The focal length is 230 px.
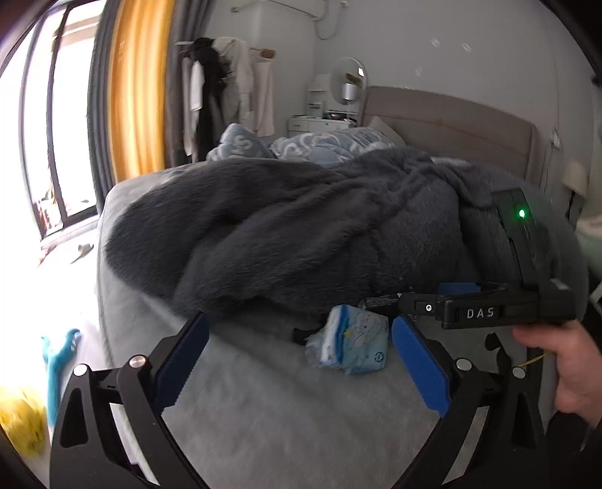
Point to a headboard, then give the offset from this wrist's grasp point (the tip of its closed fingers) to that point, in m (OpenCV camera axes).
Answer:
(452,120), offset (1.148, -1.000, 1.130)

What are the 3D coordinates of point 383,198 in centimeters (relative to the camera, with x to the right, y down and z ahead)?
(11.8, -7.2, 30.8)

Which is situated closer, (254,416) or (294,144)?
(254,416)

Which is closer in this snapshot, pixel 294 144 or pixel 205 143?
pixel 294 144

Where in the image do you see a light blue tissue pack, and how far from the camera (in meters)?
[352,344], 0.194 meters

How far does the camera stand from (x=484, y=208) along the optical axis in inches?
11.70

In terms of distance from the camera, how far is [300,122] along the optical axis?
84.29 inches

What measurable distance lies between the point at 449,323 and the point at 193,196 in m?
0.258

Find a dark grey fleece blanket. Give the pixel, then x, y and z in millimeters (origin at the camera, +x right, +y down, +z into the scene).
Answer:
(301,226), at (2, -23, 228)

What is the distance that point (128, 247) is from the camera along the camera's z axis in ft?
0.635

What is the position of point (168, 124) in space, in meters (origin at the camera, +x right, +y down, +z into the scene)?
(-0.964, -0.921, 1.325)

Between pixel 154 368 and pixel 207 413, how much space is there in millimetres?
123

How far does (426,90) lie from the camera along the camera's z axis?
140.1cm

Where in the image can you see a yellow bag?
[21,421]

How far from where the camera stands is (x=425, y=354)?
7.8 centimetres

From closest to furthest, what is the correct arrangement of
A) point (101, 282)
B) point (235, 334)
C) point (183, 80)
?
point (235, 334) < point (101, 282) < point (183, 80)

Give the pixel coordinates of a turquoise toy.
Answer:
(60, 354)

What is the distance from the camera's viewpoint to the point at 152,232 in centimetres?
19.7

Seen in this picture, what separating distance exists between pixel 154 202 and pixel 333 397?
0.257 meters

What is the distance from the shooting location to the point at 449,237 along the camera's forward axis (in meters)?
0.256

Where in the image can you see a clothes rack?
[226, 87]

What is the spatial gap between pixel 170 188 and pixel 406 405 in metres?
0.317

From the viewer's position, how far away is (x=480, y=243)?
28.7 cm
